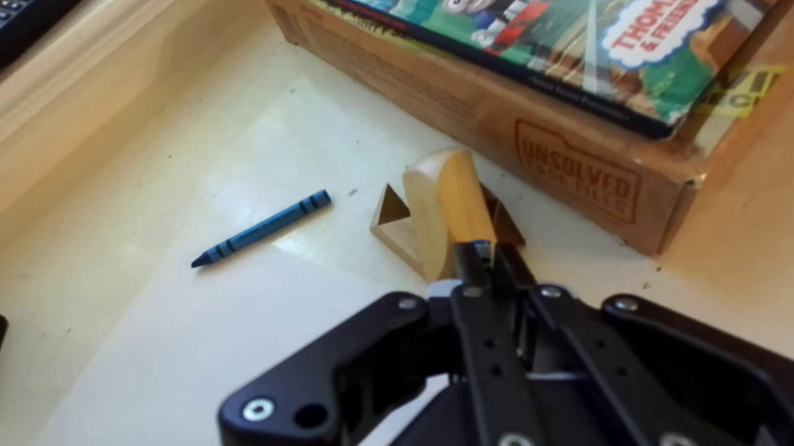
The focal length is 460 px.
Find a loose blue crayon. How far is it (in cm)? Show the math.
Pixel: (260, 229)
Endpoints: (192, 266), (328, 195)
Apparent span = sqrt((328 - 192)**2 + (266 - 195)**2) = 153 px
Real span ~ 8.5 cm
Distance = focal length * real span / apparent span = 460 * 8.5 / 153 = 25.6 cm
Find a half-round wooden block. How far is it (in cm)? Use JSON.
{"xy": [459, 199], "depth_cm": 17.3}
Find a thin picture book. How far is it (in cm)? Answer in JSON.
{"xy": [559, 55], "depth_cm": 18.0}
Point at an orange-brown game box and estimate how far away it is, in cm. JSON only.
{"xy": [471, 111], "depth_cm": 21.2}
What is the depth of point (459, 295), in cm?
12.6
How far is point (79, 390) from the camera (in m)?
0.24
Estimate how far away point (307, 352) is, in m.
0.10
